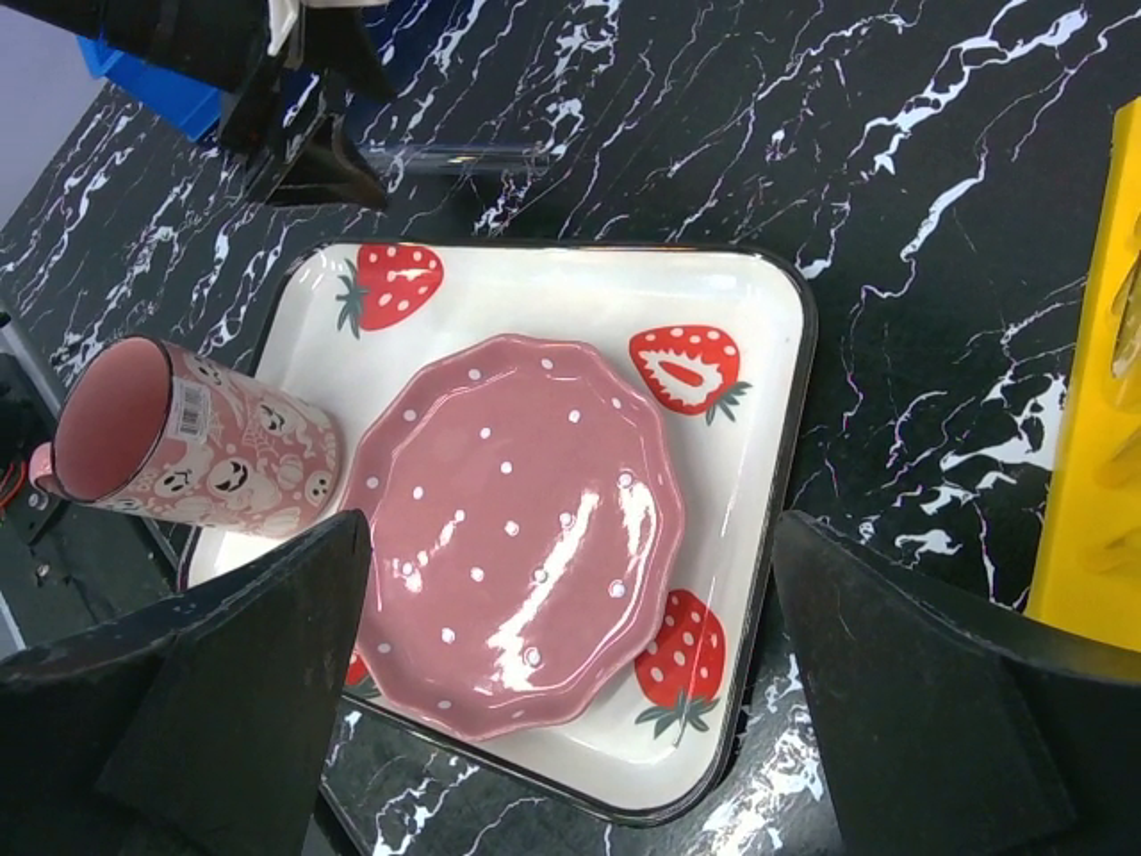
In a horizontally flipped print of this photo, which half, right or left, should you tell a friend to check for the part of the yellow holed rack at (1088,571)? Left.
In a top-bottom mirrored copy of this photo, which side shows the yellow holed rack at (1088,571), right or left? Right.
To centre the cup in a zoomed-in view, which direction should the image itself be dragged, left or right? Right.
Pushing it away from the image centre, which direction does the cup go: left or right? Left.
